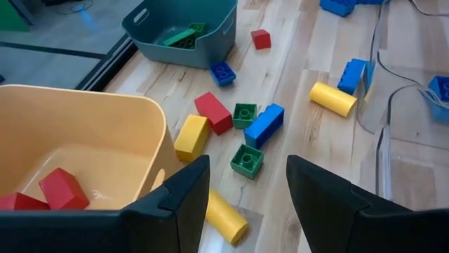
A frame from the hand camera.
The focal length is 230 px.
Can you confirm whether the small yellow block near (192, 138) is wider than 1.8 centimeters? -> Yes
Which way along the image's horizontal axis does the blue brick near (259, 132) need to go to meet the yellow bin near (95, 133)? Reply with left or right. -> Left
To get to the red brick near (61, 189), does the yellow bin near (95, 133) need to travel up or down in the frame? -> Down
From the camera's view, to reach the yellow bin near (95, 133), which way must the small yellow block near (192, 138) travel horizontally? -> Left
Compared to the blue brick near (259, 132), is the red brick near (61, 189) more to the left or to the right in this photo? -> Left
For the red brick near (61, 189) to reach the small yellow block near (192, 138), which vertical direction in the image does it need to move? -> Up
